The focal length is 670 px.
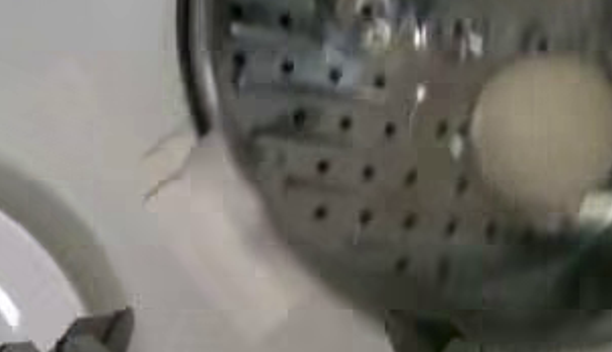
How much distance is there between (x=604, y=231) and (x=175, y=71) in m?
0.282

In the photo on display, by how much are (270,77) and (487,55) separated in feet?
0.392

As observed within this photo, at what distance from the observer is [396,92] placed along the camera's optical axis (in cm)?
35.2

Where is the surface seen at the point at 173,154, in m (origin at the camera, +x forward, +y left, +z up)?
(0.322, 0.066, 0.011)

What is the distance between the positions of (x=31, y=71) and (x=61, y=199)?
0.291 ft

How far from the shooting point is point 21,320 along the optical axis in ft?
1.412

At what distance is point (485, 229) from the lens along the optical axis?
37.4 cm

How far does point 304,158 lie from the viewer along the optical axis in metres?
0.342

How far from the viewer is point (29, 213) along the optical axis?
0.435 meters

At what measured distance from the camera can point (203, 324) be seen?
0.482 meters

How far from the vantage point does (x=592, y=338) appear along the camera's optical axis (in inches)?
12.33

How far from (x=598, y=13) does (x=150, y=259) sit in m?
0.319

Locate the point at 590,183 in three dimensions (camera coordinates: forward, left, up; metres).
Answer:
(0.350, -0.141, -0.003)

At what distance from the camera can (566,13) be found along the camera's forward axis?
374 millimetres

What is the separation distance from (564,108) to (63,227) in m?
0.318

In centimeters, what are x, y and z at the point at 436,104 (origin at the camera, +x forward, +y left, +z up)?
(35.9, -6.7, 3.8)

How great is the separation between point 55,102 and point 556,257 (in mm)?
323

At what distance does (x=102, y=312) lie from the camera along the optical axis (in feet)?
1.503

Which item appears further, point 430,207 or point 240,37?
point 430,207
